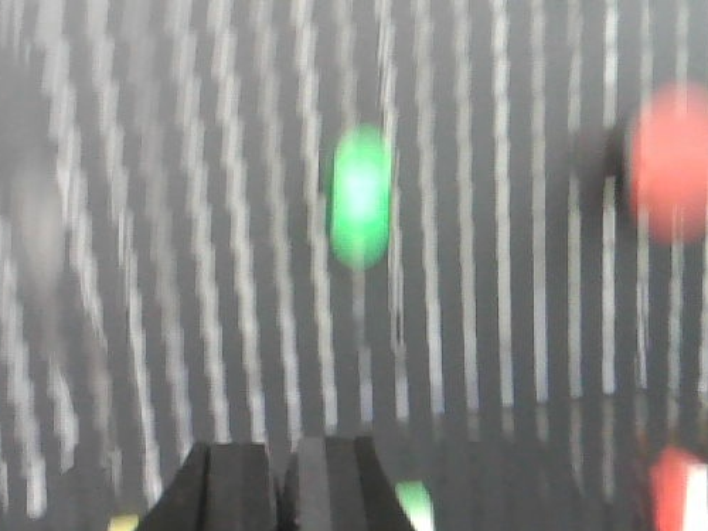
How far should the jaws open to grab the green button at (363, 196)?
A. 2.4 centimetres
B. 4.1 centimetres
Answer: A.
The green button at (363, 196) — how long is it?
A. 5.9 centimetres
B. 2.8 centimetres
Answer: A.
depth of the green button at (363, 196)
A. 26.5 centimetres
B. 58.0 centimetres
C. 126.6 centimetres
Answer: A.
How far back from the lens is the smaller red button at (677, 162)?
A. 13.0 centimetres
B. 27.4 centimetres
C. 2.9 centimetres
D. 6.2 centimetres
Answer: B.
